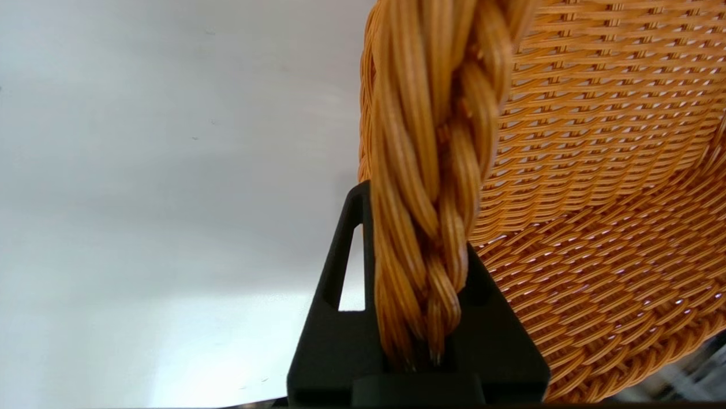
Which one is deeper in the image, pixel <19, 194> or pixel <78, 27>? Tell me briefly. Pixel <19, 194>, I'd say.
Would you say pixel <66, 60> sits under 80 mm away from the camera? No.
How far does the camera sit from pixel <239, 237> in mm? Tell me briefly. 214 mm from the camera.
